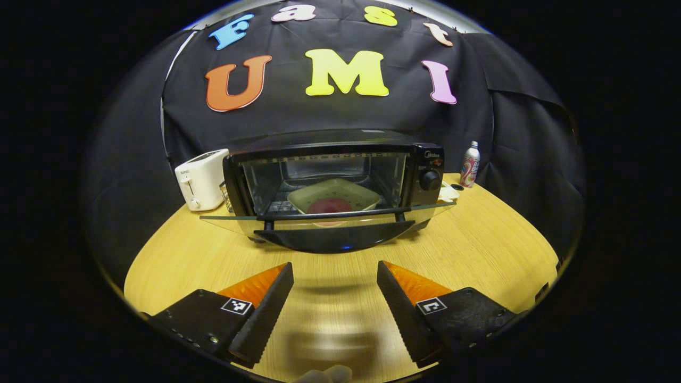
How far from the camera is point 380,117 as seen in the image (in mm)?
603

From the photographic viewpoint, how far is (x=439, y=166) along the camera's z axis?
0.224 m

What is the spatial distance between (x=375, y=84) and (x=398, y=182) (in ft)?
1.886

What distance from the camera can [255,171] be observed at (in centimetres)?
25.7

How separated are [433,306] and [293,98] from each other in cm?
71.6

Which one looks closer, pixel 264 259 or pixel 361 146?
pixel 361 146

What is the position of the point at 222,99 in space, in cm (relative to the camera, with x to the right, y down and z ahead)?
(-48.4, -45.0, 45.9)

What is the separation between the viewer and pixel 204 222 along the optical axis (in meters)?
0.329

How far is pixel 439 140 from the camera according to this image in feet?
2.167

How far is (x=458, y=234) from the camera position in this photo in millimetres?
284

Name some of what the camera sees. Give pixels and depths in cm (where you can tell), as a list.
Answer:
- pale green square plate (334, 198)
- wooden table (479, 250): 23.1 cm
- white toaster (202, 177): 34.4 cm
- slim bottle (470, 163): 43.9 cm

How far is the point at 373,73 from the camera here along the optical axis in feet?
1.703

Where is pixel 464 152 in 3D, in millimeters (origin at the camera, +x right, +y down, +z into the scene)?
(658, -260, 696)

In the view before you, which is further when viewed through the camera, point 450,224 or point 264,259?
point 450,224

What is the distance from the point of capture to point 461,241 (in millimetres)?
264

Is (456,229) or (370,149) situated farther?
(456,229)

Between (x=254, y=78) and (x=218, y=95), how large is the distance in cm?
17.0

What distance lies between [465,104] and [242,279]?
1.099 metres
